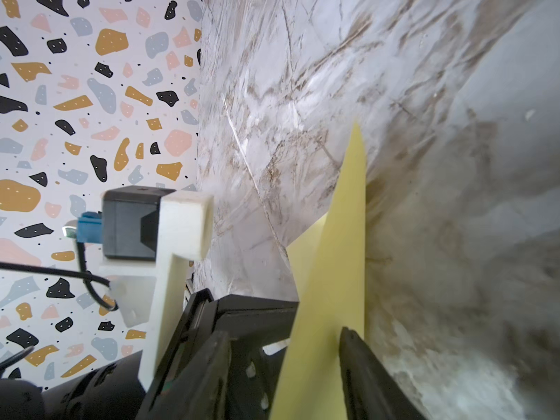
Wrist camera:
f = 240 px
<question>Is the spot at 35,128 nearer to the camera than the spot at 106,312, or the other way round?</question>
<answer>The spot at 35,128</answer>
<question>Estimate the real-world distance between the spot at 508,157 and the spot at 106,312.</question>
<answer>678 millimetres</answer>
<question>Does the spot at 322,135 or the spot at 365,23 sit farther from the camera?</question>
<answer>The spot at 322,135</answer>
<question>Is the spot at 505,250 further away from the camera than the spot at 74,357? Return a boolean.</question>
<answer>False</answer>
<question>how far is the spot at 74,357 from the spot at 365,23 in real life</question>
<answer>723 millimetres</answer>
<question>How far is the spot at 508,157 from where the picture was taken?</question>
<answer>87 millimetres</answer>
